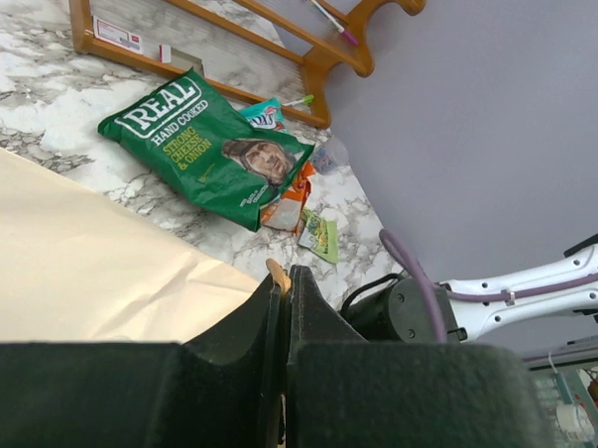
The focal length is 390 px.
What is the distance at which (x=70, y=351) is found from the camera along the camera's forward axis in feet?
0.11

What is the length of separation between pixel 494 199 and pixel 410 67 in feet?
1.04

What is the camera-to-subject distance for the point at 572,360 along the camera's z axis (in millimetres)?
746

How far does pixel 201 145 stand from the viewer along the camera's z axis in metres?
0.54

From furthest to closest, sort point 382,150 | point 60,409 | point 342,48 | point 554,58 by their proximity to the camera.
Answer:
1. point 382,150
2. point 342,48
3. point 554,58
4. point 60,409

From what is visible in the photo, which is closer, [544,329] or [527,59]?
[527,59]

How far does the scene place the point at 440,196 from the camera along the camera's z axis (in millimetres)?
829

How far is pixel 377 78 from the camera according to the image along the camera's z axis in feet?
2.74

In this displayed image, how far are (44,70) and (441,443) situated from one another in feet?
1.92

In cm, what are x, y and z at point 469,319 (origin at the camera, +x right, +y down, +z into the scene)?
(16.2, 9.1, 36.2)

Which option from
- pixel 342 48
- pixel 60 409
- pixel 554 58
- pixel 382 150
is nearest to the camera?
pixel 60 409

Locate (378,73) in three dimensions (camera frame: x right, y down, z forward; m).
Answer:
(0.171, -0.323, 0.831)

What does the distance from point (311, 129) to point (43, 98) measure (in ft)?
1.66

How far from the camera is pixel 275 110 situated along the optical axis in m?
0.72

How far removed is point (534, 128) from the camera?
689 millimetres

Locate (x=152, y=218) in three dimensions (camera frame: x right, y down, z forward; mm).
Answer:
(-186, -7, 495)

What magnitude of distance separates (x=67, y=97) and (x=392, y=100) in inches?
23.92

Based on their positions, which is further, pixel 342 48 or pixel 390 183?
pixel 390 183

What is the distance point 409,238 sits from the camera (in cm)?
90.3

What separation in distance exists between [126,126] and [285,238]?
0.956 feet

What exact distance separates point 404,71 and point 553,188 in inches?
14.50

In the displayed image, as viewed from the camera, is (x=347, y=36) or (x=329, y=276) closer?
(x=329, y=276)

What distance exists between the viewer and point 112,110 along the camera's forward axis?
20.36 inches
